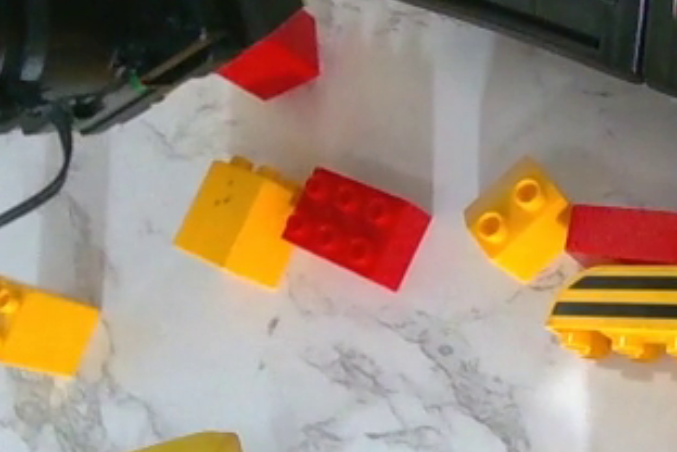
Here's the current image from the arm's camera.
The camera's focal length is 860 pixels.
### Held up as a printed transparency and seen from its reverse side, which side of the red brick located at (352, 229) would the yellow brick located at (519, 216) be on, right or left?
left

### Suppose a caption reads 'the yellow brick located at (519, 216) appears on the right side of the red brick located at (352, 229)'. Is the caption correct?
yes

